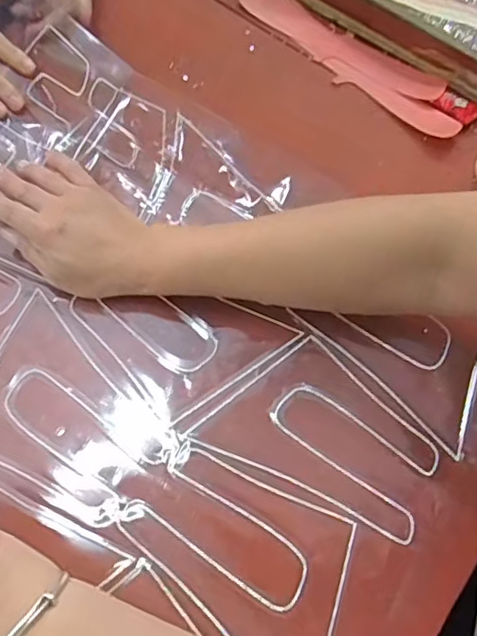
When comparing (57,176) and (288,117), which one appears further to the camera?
(288,117)

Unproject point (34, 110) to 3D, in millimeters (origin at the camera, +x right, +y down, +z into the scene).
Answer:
(-183, -187, 500)

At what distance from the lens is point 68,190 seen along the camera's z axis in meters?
0.433

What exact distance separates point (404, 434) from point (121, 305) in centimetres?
22.9

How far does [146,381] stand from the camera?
410 mm

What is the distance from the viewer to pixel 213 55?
542mm

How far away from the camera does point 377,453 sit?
1.325 ft

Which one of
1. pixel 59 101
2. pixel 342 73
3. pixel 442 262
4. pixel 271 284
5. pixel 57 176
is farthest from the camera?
pixel 342 73

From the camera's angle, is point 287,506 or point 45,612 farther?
point 287,506

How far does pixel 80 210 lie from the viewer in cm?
41.6

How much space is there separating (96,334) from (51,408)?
62 millimetres

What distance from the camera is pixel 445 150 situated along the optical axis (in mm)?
509

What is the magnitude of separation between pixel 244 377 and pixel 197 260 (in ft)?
0.306

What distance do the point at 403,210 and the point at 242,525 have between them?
0.230 metres

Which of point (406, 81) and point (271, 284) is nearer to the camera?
point (271, 284)

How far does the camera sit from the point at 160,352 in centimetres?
41.9

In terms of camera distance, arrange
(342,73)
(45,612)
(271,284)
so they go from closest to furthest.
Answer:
(45,612) → (271,284) → (342,73)

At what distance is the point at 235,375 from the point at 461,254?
0.581ft

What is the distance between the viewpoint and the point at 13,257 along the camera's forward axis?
1.450 ft

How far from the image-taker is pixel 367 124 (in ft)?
1.726

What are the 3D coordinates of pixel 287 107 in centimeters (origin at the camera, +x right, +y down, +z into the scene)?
(4.7, -20.1, 53.3)

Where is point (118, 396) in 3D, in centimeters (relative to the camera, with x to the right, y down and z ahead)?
(-8.6, 5.5, 40.5)

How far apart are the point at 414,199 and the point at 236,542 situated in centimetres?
25.0
